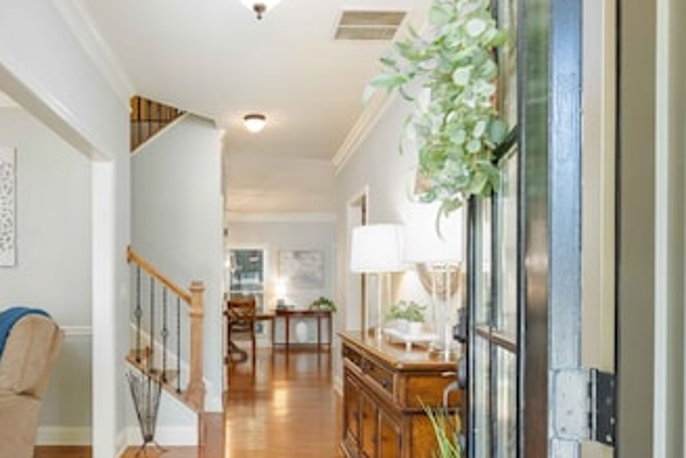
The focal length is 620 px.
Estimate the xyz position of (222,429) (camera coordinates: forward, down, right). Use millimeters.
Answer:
(4898, 1651, -996)

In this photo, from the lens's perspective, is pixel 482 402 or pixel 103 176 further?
pixel 103 176

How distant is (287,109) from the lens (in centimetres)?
519

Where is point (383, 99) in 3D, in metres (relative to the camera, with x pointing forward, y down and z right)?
(4.75, -0.93, 0.27)

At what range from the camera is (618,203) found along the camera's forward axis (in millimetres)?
865

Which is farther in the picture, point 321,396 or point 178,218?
point 321,396

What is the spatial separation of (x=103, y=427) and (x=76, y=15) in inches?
101

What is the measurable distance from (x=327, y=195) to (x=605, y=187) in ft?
29.5

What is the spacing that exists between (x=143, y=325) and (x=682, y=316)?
194 inches

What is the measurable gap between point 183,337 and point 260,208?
20.0 feet

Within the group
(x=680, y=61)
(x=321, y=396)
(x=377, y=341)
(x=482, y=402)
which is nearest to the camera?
(x=680, y=61)

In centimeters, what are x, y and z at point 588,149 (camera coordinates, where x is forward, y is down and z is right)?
(182, -21, 65)

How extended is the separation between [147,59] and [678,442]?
392cm

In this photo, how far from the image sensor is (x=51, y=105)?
2906 millimetres

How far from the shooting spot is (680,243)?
0.74 metres

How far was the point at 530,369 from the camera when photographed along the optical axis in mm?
979

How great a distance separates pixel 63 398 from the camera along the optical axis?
4400 millimetres

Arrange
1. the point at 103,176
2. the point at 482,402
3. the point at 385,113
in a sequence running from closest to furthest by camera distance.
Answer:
1. the point at 482,402
2. the point at 103,176
3. the point at 385,113

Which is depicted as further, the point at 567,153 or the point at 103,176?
the point at 103,176

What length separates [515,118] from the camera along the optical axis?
114 centimetres

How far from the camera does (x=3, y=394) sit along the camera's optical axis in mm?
3409

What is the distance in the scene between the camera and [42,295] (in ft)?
14.9

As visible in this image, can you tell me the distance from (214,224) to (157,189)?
0.58m
